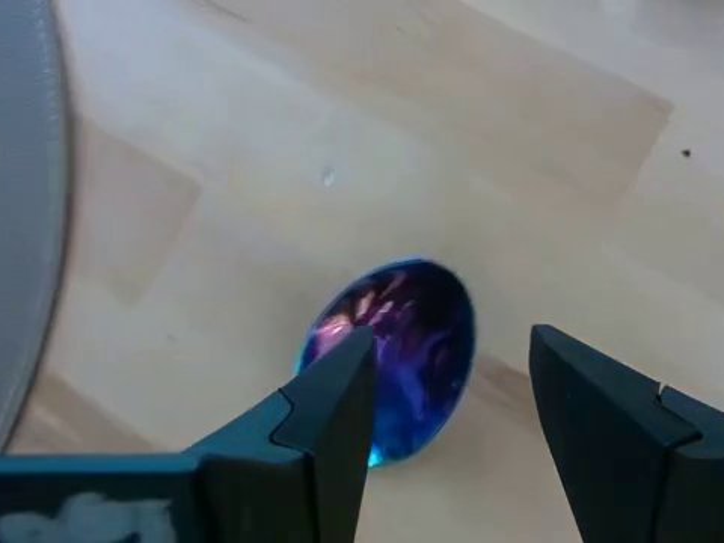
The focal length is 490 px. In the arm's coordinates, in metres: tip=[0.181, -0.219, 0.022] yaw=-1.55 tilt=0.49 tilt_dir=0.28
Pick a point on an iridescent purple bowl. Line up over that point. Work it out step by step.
Iridescent purple bowl: at (409, 300)
Going straight down, the gripper lands at: (468, 345)
Offset right in the picture ≈ -0.015 m
Offset up in the picture ≈ 0.011 m
Picture right, in the arm's axes = (cos(yaw), sin(yaw)) = (cos(-1.55), sin(-1.55)) = (0.021, -1.000)
Picture up, in the arm's axes = (-sin(yaw), cos(yaw)) = (1.000, 0.021)
Move = offset right × picture right + offset up × picture up = -0.015 × (0.021, -1.000) + 0.011 × (1.000, 0.021) = (0.011, 0.015) m
New position = tip + move = (0.181, -0.219) + (0.011, 0.015) = (0.192, -0.204) m
Distance to move = √(0.011² + 0.015²) = 0.019 m
Already lined up (within 0.02 m)? 0.019 < 0.02, so yes
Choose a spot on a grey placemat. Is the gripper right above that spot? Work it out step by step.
Grey placemat: at (3, 160)
Going straight down, the gripper lands at: (468, 345)
Offset right in the picture ≈ -0.150 m
Offset up in the picture ≈ 0.057 m
Picture right, in the arm's axes = (cos(yaw), sin(yaw)) = (cos(-1.55), sin(-1.55)) = (0.021, -1.000)
Picture up, in the arm's axes = (-sin(yaw), cos(yaw)) = (1.000, 0.021)
Move = offset right × picture right + offset up × picture up = -0.150 × (0.021, -1.000) + 0.057 × (1.000, 0.021) = (0.054, 0.151) m
New position = tip + move = (0.181, -0.219) + (0.054, 0.151) = (0.235, -0.068) m
Distance to move = √(0.054² + 0.151²) = 0.160 m
Lined up (within 0.02 m)? 0.160 ≥ 0.02, so no
